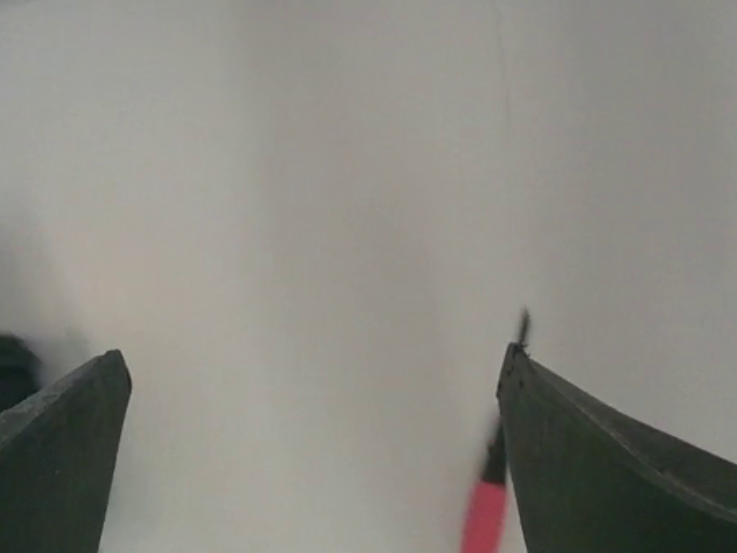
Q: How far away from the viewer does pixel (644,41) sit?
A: 17.9 inches
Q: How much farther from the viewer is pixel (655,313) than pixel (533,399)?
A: 12.3 inches
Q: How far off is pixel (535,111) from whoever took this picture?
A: 18.2 inches
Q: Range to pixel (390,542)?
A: 17.7 inches
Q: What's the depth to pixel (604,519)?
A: 3.8 inches
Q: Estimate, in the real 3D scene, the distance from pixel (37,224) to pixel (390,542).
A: 13.4 inches
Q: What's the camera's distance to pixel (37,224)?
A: 20.3 inches
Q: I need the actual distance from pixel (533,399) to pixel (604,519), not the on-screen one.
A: 1.2 inches
